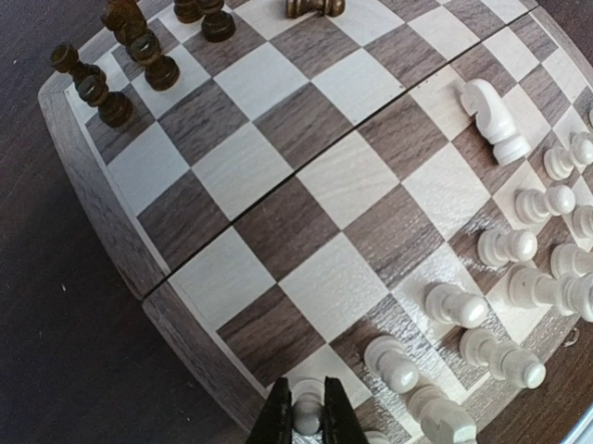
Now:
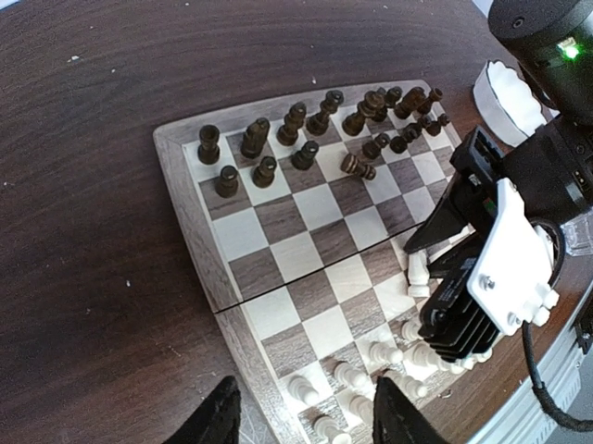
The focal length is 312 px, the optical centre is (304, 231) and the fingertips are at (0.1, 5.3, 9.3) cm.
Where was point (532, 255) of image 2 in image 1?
out of view
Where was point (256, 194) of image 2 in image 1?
[158, 102]
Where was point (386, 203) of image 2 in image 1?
[383, 41]
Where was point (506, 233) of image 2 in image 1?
out of view
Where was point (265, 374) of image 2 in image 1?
[238, 382]
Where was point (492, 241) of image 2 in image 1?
out of view
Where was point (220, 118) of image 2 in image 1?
[103, 37]
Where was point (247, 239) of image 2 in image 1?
[157, 170]
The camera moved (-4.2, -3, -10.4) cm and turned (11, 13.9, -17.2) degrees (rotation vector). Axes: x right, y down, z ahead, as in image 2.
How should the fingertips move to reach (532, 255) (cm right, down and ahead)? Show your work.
Match in image 1: out of view, so can't triangulate
Depth ~ 12.7 cm
Right of the camera ~ 11.4 cm
Down from the camera ~ 1.2 cm
Offset = (right, down, depth) - fingertips = (11.4, 1.2, 12.7) - (0.1, 5.3, 9.3) = (11.3, -4.1, 3.4) cm
Would closing now pinch that exact spot? no
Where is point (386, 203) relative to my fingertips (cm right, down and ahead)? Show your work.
Match in image 1: (383, 41)
Lens distortion: too large to triangulate
Depth ~ 24.9 cm
Right of the camera ~ 6.7 cm
Down from the camera ~ -2.2 cm
Offset = (right, down, depth) - fingertips = (6.7, -2.2, 24.9) - (0.1, 5.3, 9.3) = (6.6, -7.5, 15.6) cm
Would closing now pinch that exact spot? no
